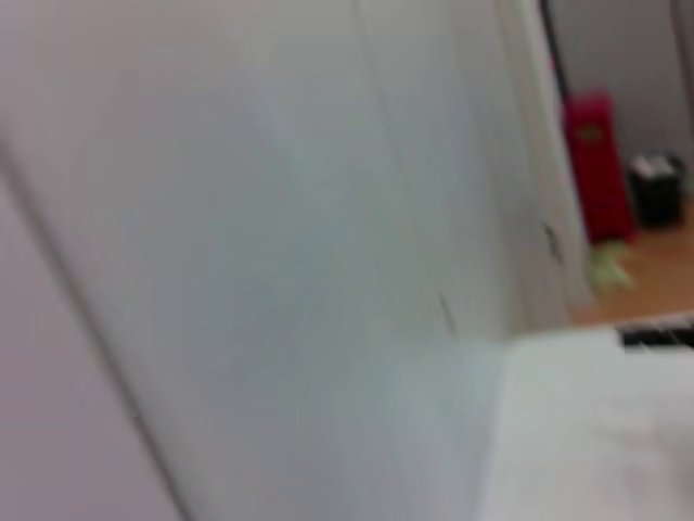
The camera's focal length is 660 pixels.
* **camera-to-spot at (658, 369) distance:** 650mm
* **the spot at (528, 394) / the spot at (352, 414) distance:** 329mm
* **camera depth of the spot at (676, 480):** 519mm
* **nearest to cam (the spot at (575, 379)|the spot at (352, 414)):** the spot at (352, 414)
